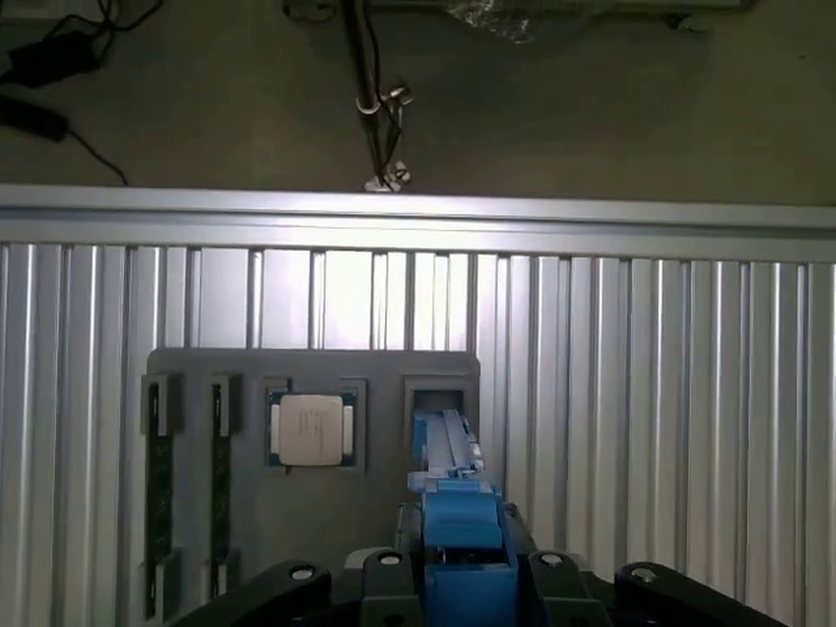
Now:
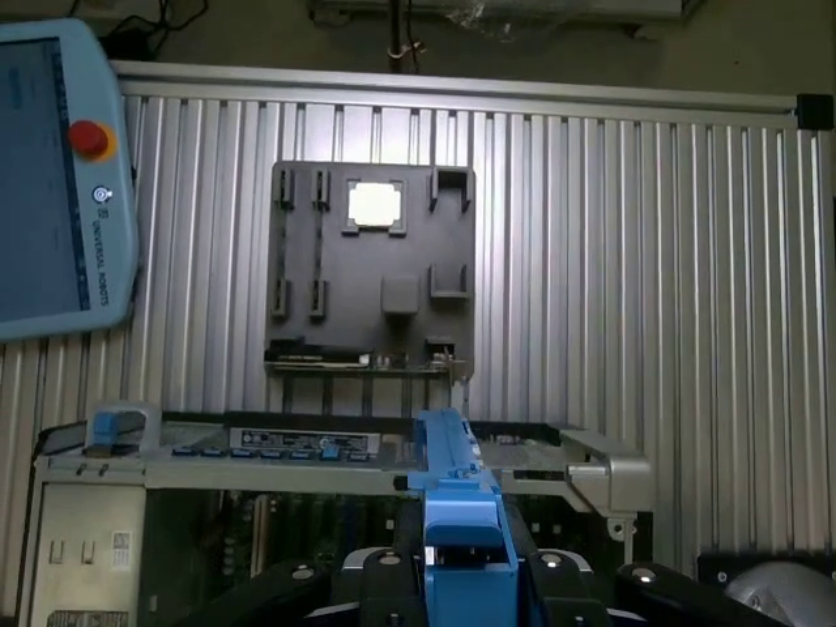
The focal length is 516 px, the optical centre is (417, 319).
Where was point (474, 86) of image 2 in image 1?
[475, 209]
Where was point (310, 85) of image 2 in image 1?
[209, 213]
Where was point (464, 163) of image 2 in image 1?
[461, 346]
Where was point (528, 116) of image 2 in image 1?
[566, 259]
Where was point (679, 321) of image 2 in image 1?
[806, 593]
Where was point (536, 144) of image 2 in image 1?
[578, 306]
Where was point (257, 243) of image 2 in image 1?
[130, 481]
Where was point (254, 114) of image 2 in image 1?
[118, 267]
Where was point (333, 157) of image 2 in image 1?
[249, 339]
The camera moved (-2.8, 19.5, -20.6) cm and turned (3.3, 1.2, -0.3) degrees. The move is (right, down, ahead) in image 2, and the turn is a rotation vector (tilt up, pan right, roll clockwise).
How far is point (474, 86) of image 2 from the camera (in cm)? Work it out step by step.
Match in image 1: (475, 209)
Lens distortion: small
Corrected for the turn = (475, 209) rotated by (-3.3, -1.2, 0.3) degrees = (464, 240)
Parallax in y = 240 − 86 = 154 px
Pixels from centre = 240 − 319 = -79 px
Depth = (focal length × move down − pixels from centre × move ahead) ÷ parallax = (516 × 19.5 − (-79) × (-20.6)) ÷ 154 = (10062 − 1627.4) ÷ 154 = 8434.6 ÷ 154 = 54.8 cm
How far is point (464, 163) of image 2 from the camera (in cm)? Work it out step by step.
Match in image 1: (461, 346)
Lens distortion: small
Corrected for the turn = (461, 346) rotated by (-3.3, -1.2, 0.3) degrees = (450, 376)
Parallax in y = 376 − 163 = 213 px
Pixels from centre = 376 − 319 = 57 px
Depth = (focal length × move down − pixels from centre × move ahead) ÷ parallax = (516 × 19.5 − 57 × (-20.6)) ÷ 213 = (10062 − (-1174.2)) ÷ 213 = 11236.2 ÷ 213 = 52.8 cm
